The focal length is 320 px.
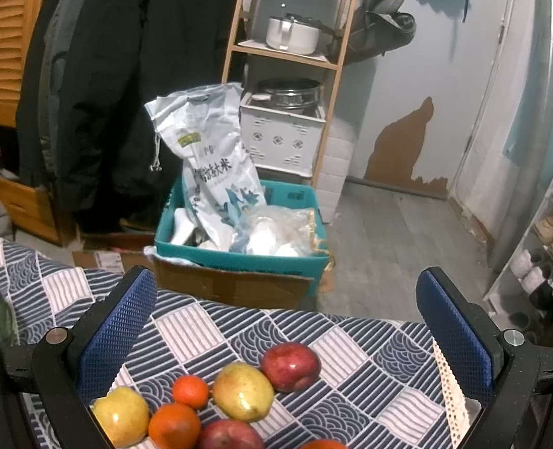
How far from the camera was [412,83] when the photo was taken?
142.0 cm

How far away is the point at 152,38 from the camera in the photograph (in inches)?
21.59

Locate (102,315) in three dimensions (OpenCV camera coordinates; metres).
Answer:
(-0.049, 0.028, 0.078)

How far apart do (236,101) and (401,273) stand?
93.3 cm

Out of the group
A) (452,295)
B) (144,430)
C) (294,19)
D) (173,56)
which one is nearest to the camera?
(452,295)

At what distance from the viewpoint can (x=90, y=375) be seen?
66mm

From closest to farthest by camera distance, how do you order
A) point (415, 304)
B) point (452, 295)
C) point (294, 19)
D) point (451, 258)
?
1. point (452, 295)
2. point (294, 19)
3. point (415, 304)
4. point (451, 258)

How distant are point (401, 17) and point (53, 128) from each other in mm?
927

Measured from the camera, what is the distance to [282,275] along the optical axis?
2.119 feet

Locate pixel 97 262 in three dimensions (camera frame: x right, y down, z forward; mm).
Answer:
(-493, 120, 774)

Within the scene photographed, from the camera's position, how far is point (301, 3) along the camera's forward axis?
86.0 cm

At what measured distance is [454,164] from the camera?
1665 millimetres

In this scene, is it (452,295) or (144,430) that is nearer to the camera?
(452,295)

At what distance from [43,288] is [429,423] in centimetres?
60.0

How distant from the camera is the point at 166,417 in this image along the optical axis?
0.282 m

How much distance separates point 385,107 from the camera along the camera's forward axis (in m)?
1.509

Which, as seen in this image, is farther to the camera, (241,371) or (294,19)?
(294,19)

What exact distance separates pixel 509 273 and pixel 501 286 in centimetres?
8.4

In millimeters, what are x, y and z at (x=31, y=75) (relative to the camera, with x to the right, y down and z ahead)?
(-606, -331, 531)

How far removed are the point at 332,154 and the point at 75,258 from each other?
38.06 inches

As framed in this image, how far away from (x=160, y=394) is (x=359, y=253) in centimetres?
104.5

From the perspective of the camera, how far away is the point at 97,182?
26.74 inches
